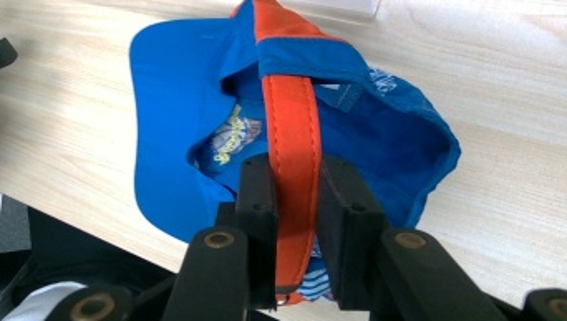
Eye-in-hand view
Taking the orange strap at pixel [292, 153] as the reference, how far behind it is the surface at [428, 15] in depth? No need to be exact. Tell me briefly.
Around 13 cm deeper.
how about the surface at [546, 128], is it farther than 10 cm from the camera
(yes/no)
Yes.
Checking: how far is the surface at [546, 128] from the surface at [43, 143]? No need to be exact. Tell me briefly.
Straight line: 43 cm.
